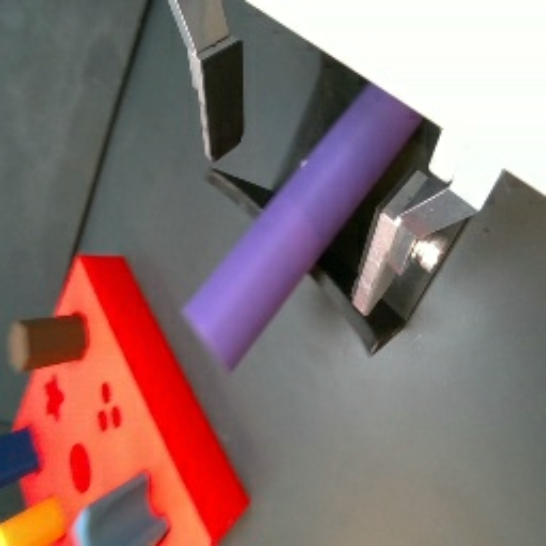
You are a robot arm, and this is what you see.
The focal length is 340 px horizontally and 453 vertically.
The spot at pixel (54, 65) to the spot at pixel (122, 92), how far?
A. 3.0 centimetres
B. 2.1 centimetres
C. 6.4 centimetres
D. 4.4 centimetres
C.
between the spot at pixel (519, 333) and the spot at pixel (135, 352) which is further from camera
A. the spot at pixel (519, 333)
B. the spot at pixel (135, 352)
B.
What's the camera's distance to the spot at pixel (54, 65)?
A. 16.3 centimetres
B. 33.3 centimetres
B.
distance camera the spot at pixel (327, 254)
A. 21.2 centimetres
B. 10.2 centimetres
A.
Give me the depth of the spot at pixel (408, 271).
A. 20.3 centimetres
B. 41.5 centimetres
A.
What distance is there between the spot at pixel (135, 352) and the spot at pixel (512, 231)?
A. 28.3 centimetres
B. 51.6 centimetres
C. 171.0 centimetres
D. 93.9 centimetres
A.
